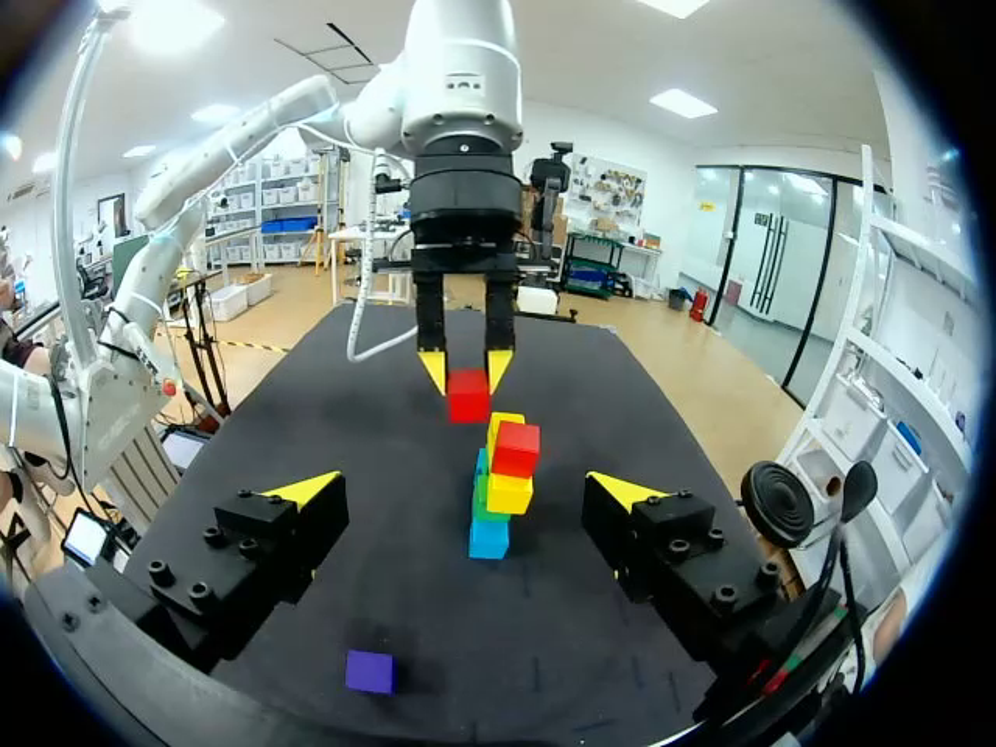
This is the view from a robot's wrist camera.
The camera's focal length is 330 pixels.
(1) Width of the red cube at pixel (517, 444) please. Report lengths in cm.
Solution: 3.0 centimeters.
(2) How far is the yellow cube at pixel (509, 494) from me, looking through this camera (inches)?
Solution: 8.9 inches.
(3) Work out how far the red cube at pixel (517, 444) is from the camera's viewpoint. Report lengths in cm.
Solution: 22.2 centimeters.
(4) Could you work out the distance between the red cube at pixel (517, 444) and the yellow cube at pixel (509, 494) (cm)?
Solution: 4.0 centimeters.
